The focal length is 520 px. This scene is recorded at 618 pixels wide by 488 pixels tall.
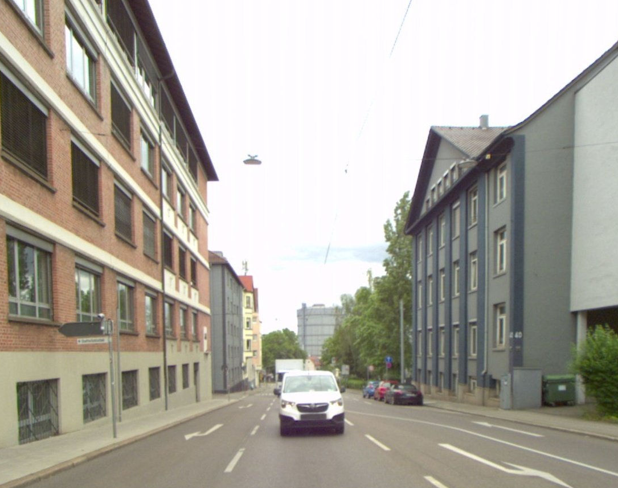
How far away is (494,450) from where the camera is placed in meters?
11.2

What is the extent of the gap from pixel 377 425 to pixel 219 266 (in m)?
39.9

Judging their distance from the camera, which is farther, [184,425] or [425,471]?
[184,425]

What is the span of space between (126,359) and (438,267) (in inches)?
949

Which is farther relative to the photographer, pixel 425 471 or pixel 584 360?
pixel 584 360

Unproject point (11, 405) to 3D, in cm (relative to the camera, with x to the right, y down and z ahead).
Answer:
(-682, 358, 1108)

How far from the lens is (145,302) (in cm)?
2314

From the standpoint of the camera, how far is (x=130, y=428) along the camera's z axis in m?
16.5

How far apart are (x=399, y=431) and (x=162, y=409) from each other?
14043 millimetres

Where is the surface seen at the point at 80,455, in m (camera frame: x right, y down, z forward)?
(-5.06, 4.55, 10.50)

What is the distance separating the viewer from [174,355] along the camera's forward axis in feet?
91.1

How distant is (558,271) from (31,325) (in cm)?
2205

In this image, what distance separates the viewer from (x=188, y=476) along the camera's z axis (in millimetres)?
8395

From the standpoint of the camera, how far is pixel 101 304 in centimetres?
1808

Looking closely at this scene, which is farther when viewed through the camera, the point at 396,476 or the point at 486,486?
the point at 396,476

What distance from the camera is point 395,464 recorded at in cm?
903

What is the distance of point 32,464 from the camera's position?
932 cm

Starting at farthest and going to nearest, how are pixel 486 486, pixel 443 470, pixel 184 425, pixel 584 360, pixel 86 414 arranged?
pixel 184 425 → pixel 584 360 → pixel 86 414 → pixel 443 470 → pixel 486 486

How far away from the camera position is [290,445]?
12.1 m

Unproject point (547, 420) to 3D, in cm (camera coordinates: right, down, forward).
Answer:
(873, 634, 1830)

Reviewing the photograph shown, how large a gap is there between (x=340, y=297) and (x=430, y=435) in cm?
6293

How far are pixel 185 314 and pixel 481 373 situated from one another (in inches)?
723

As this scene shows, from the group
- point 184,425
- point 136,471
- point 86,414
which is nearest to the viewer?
point 136,471
